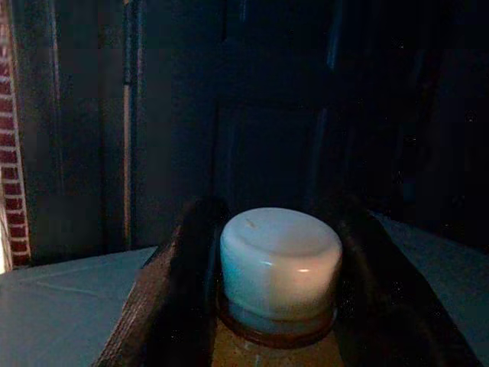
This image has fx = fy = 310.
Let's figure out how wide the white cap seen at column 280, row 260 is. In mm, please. About 25 mm.
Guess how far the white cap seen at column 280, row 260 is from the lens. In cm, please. About 6.4 cm.
